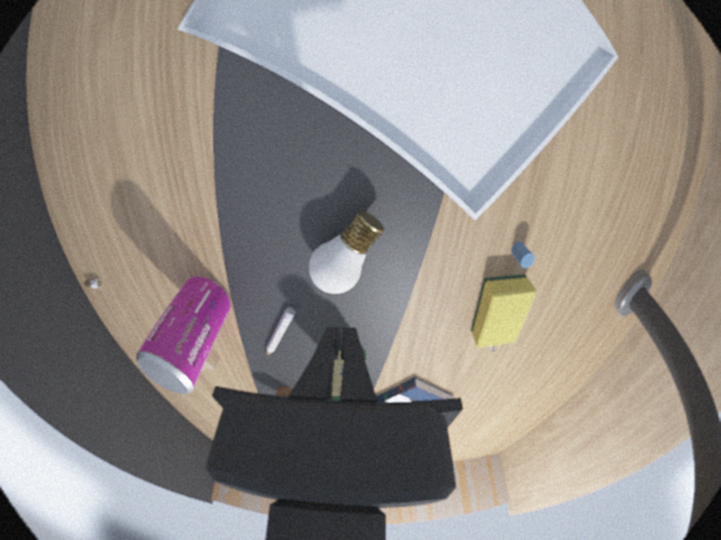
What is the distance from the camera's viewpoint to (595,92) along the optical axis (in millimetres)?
134

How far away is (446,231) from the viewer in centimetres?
23.1

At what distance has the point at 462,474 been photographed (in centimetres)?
72.8

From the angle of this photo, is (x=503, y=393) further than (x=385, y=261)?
Yes

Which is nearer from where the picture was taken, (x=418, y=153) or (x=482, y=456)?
(x=418, y=153)

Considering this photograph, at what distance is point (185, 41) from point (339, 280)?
0.256 m

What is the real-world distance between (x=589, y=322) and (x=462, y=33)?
45.0 centimetres

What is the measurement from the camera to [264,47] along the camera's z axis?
13.6 centimetres

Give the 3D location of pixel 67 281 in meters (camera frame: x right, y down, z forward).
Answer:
(-0.524, 0.021, 0.251)

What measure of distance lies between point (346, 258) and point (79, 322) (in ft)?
1.745

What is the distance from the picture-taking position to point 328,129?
0.593 feet

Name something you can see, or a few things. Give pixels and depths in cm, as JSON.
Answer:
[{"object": "sponge", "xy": [501, 309], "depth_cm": 24.7}, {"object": "battery", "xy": [92, 284], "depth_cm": 26.3}, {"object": "bulb", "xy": [345, 254], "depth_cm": 20.4}, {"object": "pencil", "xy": [279, 330], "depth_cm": 29.7}, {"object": "can", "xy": [185, 335], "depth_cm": 20.0}, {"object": "cap", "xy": [523, 254], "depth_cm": 21.9}]

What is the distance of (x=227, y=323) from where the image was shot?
31.0 centimetres

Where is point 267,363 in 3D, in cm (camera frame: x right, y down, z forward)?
(-14.0, 14.2, 35.9)

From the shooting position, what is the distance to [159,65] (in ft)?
0.429

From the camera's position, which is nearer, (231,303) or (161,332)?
(161,332)

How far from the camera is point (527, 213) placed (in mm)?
216

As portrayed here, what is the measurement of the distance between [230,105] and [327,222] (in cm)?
13.5
